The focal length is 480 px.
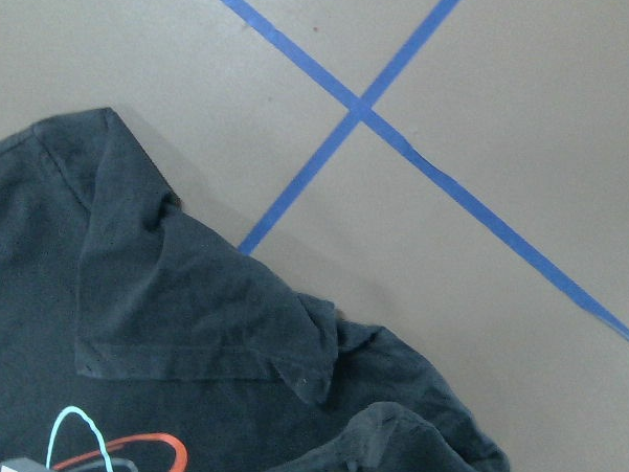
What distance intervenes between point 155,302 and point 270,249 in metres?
0.086

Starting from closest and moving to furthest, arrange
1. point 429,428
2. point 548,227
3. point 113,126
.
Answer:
point 429,428
point 548,227
point 113,126

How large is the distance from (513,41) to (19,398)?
16.90 inches

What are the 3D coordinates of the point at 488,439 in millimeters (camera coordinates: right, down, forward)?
(112, 131, 314)

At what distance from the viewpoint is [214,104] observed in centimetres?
33.5

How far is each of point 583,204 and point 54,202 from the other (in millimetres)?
360

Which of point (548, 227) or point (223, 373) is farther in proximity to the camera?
point (223, 373)

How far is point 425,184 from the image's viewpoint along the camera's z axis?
0.322m

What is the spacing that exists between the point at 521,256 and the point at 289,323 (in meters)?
0.158

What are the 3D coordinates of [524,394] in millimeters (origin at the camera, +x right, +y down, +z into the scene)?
(139, 105, 322)

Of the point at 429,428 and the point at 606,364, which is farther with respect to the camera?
the point at 606,364

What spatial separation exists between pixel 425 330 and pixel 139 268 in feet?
0.643

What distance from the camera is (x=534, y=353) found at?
320 mm

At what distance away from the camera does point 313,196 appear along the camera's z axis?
13.00 inches

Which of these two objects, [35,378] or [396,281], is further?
[35,378]

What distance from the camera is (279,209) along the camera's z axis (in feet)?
1.093

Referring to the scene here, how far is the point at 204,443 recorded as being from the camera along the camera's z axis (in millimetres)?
343

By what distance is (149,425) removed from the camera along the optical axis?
13.71 inches

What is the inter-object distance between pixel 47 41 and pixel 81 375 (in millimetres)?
244

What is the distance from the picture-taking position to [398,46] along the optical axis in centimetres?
31.9

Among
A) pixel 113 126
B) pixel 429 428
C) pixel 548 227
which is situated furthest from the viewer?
pixel 113 126

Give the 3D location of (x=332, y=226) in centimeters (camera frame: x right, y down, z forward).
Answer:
(1.2, -0.6, 33.0)

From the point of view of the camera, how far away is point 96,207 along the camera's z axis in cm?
33.0
